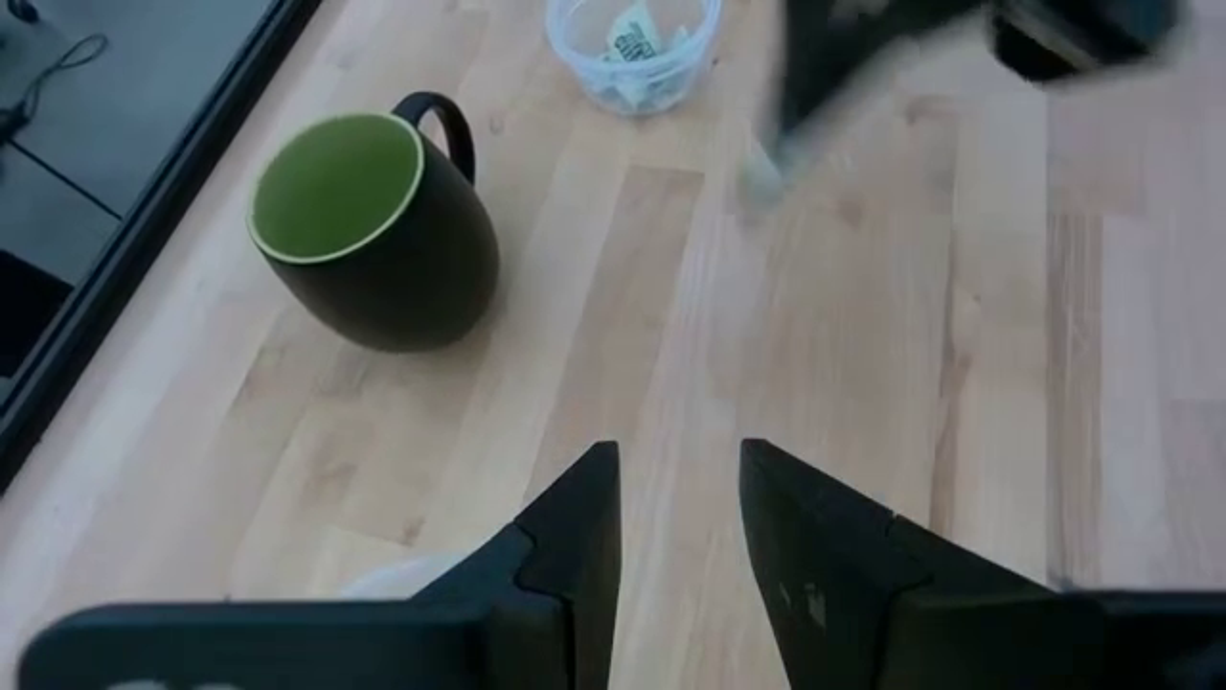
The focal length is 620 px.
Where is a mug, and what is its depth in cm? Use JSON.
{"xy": [380, 192], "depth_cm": 30.3}
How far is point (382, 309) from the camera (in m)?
0.283
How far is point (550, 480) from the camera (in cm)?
30.9
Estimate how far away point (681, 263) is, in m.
0.351
